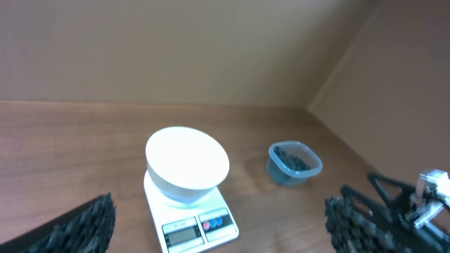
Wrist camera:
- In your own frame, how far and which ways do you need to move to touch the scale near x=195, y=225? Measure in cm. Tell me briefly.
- 5.5 cm left, 27.9 cm down and 22.8 cm forward.
